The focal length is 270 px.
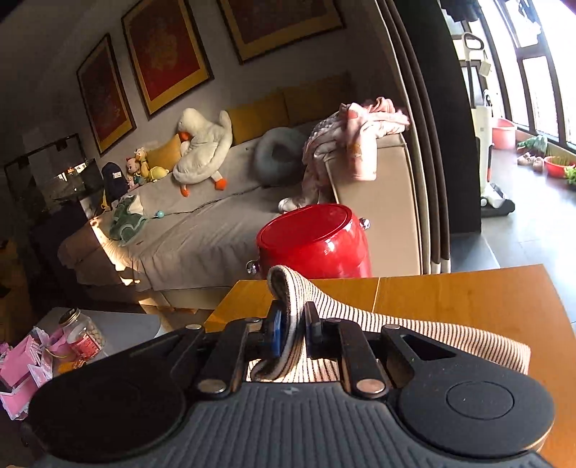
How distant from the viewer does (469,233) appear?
3.967ft

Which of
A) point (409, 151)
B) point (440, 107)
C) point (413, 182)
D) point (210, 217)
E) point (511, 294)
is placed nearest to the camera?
point (511, 294)

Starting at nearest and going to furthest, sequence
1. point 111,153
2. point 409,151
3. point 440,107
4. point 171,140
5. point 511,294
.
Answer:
point 511,294 < point 409,151 < point 440,107 < point 171,140 < point 111,153

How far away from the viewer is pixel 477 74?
2355mm

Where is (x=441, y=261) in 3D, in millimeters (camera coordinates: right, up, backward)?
(636, -70, -1008)

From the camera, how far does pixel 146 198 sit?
1.89 m

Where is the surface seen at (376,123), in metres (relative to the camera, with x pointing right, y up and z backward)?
(0.247, 0.354, -0.700)

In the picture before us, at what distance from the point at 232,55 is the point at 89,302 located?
7.223 feet

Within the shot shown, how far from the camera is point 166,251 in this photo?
3.871 feet

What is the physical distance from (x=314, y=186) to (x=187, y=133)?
1.31 meters

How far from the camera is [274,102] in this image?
142.3 cm

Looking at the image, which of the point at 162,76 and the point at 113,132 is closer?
the point at 162,76

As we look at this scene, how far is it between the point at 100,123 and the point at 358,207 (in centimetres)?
262.7

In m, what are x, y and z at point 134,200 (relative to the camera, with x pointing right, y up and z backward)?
(-1.259, 0.356, -1.878)

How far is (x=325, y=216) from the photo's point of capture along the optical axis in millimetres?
602

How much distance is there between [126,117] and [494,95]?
169.19 inches

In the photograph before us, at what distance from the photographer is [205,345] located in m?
0.08

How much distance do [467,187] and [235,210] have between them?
113.9 centimetres

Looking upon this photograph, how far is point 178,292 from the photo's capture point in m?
1.28

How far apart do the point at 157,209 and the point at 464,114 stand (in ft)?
6.80

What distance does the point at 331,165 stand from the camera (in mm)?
749

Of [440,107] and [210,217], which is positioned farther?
[210,217]

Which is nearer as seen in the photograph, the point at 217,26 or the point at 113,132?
the point at 217,26
